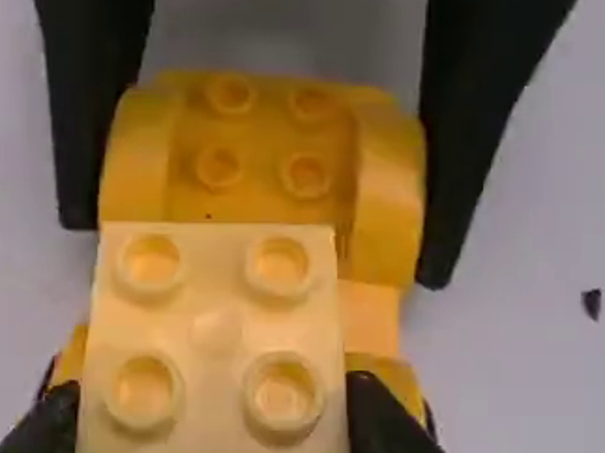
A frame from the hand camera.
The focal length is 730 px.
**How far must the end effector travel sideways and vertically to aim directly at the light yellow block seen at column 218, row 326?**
right 0 millimeters; up 12 millimeters

